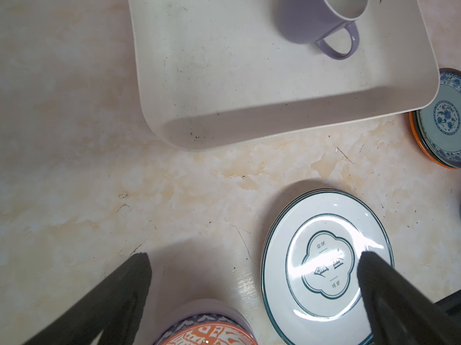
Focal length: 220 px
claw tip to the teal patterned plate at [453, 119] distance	438 mm
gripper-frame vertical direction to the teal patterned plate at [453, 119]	down
